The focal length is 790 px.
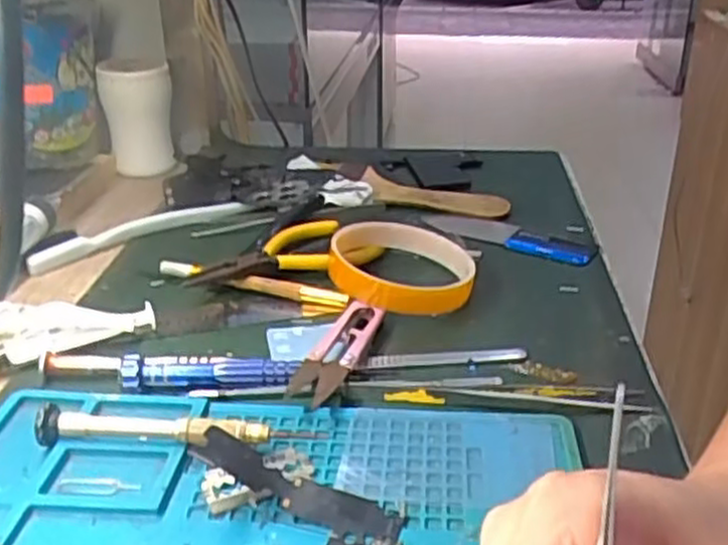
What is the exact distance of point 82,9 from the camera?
0.606 meters

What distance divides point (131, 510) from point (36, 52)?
1.272 feet

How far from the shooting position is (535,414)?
0.340 metres

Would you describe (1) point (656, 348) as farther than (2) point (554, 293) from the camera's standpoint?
Yes

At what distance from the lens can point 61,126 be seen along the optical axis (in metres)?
0.584

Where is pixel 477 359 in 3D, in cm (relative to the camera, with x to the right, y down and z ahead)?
(5.5, 4.2, 38.0)

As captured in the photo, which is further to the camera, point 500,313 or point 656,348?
point 656,348

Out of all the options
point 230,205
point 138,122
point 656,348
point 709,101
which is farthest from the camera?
point 656,348

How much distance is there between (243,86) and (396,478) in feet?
1.394

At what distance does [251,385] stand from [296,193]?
0.214 meters

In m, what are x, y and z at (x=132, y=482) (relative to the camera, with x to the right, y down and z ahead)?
(-0.090, 0.081, 0.311)

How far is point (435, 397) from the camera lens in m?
0.353

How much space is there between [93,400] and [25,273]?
0.160 metres

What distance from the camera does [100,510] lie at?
11.69 inches

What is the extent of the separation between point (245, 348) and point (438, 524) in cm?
15.3

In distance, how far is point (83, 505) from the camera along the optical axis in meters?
0.300

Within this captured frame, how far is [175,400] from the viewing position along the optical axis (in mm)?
354

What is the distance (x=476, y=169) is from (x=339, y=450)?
0.339 meters

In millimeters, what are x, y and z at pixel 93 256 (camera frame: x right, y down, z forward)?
(-168, -10, 500)

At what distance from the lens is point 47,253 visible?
18.93 inches

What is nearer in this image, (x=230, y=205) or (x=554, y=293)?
(x=554, y=293)

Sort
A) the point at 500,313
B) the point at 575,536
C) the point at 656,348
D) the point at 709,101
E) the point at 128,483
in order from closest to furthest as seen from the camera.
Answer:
the point at 575,536 → the point at 128,483 → the point at 500,313 → the point at 709,101 → the point at 656,348

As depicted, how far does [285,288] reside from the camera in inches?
17.44
